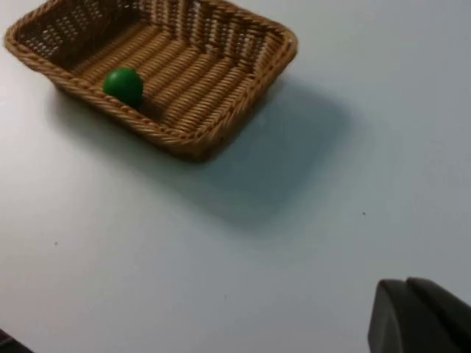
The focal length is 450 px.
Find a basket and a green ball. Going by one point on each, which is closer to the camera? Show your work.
Basket: at (207, 56), depth ≈ 55.4 cm
Green ball: at (123, 84), depth ≈ 46.8 cm
Compare the depths: 46.8 < 55.4
Closer: green ball
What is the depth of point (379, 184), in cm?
45.2
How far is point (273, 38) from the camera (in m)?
0.499
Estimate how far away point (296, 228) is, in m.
0.423
